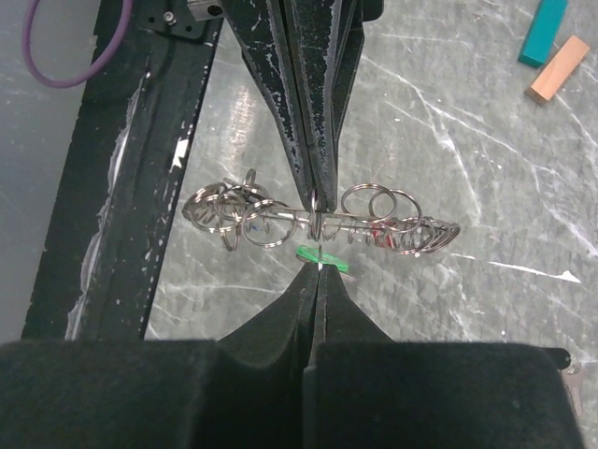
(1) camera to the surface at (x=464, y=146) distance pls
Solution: About 416 mm from the camera.
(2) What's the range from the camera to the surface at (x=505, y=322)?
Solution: Roughly 405 mm from the viewpoint.
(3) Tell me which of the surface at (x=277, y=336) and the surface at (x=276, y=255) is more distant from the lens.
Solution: The surface at (x=276, y=255).
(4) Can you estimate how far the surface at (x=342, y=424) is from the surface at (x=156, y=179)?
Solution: About 437 mm, straight-line.
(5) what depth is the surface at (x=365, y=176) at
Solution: 421 mm, roughly.
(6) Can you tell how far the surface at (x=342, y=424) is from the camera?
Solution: About 29 mm from the camera.
